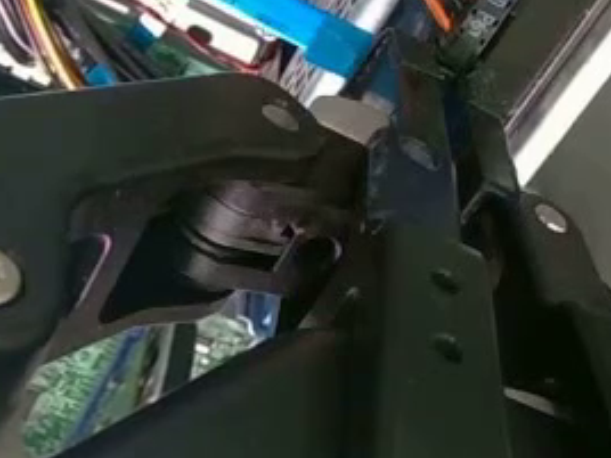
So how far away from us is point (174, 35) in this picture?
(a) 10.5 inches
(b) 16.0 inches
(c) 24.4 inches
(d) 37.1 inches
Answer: (a)
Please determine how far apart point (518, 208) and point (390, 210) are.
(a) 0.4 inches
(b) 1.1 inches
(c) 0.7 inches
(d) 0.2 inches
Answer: (b)
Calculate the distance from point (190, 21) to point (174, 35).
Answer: 0.5 inches
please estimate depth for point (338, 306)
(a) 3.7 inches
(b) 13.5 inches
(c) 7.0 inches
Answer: (a)
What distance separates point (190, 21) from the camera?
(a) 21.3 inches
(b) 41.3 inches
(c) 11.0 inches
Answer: (c)
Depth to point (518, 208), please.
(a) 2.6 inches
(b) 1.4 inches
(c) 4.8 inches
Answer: (c)
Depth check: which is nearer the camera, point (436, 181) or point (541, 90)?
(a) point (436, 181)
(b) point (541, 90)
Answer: (a)
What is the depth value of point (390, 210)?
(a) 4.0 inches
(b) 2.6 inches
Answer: (a)
